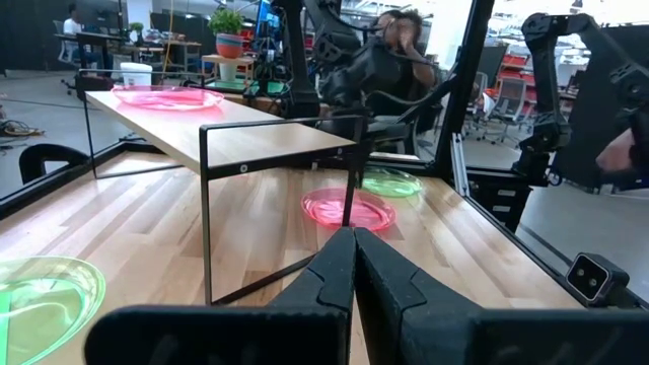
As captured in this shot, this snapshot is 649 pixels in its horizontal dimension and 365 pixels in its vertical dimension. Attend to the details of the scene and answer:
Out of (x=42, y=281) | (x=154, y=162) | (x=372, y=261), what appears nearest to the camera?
(x=372, y=261)

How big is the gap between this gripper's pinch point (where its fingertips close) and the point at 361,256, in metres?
0.026

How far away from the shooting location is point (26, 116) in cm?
381.7

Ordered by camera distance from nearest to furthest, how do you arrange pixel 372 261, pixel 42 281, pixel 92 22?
pixel 372 261 → pixel 42 281 → pixel 92 22

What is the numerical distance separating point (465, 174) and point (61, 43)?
5777 millimetres

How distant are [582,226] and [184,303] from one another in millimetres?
3266

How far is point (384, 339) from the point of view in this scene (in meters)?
0.069

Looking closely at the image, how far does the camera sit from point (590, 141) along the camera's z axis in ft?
10.456

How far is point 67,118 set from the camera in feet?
12.856

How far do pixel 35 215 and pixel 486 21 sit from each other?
85.5cm

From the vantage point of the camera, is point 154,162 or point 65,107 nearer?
point 154,162

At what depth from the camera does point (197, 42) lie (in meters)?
4.318

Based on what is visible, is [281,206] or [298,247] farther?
[281,206]

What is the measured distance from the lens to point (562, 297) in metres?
0.406

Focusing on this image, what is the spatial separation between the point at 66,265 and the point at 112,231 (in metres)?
0.074

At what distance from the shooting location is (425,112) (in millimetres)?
748

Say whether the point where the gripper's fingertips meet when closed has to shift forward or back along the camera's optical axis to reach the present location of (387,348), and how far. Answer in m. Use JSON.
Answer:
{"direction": "back", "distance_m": 0.042}

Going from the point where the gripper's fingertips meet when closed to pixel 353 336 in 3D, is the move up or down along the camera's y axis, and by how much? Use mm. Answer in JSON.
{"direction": "down", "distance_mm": 126}

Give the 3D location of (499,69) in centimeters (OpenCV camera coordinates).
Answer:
(235.1, -157.3, 443.5)

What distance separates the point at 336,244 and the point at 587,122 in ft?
13.372

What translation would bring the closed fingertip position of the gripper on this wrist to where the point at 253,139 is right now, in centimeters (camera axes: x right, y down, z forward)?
(-8.8, -6.7, 23.7)

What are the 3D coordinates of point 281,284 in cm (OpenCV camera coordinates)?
(-5.1, 11.2, 37.1)

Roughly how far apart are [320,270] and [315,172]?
2.173ft

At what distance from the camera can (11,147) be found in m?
2.926

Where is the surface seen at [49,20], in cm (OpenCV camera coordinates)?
(-372.7, -220.4, 436.4)

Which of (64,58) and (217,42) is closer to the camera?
(217,42)

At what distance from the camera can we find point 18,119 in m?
3.672
